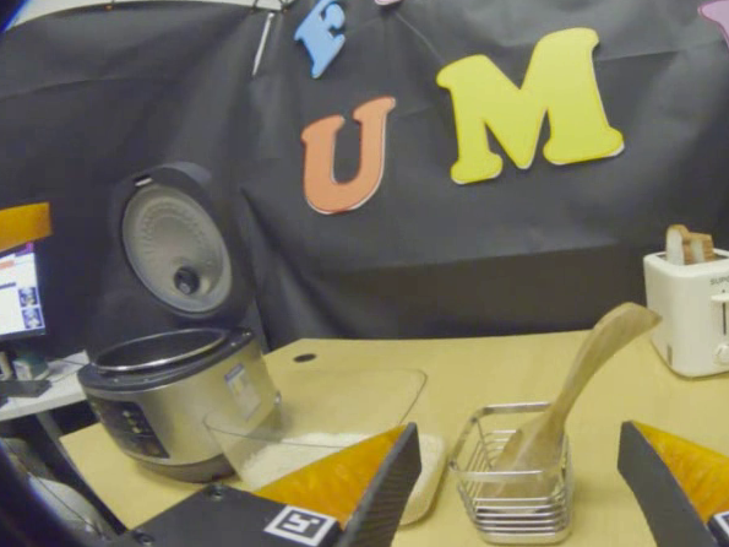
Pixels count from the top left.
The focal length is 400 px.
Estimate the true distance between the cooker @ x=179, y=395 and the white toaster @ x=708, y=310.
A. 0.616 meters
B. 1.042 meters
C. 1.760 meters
A.
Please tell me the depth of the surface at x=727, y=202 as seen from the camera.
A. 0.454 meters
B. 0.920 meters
A.
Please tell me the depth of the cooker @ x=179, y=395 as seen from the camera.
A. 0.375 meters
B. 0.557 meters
A.
